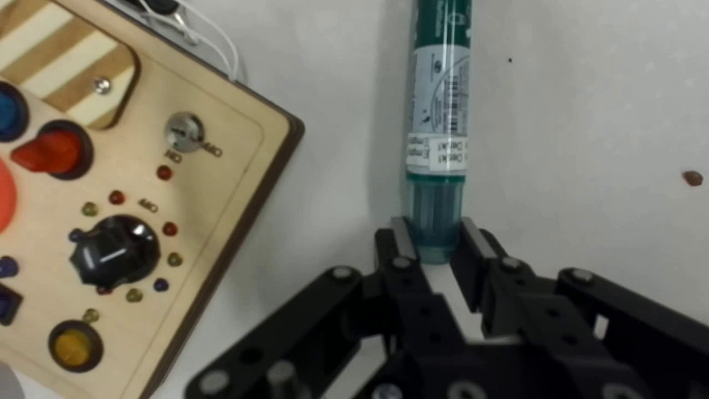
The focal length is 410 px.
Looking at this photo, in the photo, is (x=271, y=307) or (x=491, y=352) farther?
(x=271, y=307)

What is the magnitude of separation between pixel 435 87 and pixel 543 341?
3.71 inches

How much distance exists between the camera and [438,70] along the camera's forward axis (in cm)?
14.7

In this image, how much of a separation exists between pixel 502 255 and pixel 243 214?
0.10 m

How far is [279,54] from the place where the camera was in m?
0.18

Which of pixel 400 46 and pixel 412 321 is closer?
pixel 412 321

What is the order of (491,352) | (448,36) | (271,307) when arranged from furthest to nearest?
(271,307) → (448,36) → (491,352)

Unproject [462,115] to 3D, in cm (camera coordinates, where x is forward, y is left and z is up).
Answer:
(15.1, -4.0, 3.2)

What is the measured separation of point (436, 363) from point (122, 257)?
0.408 ft

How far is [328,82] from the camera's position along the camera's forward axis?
0.18m

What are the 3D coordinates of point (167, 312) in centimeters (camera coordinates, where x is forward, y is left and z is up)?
(16.3, 7.5, -4.5)

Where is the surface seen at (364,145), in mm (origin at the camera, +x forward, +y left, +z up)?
(180, -5, 25)

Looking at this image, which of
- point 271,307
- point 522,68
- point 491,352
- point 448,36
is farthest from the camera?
point 271,307

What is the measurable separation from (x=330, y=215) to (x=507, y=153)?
8.2cm

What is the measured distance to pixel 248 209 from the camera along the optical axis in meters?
0.16

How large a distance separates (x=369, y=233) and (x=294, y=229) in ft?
0.11

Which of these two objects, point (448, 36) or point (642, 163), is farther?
point (642, 163)

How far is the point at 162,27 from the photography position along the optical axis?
0.586 feet

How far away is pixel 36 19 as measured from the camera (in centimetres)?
15.0

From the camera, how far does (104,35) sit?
0.15 m

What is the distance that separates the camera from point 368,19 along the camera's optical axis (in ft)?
0.56

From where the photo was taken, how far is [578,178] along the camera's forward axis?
17.5cm

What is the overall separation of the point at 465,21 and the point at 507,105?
0.04 meters
